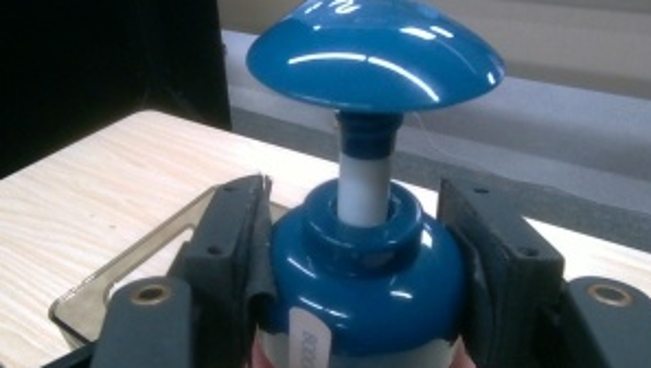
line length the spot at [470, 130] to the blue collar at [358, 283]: 1906 millimeters
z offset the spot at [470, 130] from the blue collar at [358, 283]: 1808 millimeters
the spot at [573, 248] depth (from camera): 418 millimeters
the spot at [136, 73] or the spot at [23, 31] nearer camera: the spot at [23, 31]
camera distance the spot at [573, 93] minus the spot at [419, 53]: 2039 millimeters
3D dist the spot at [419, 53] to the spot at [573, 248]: 414 millimeters
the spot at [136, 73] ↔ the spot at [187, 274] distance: 1497 millimeters
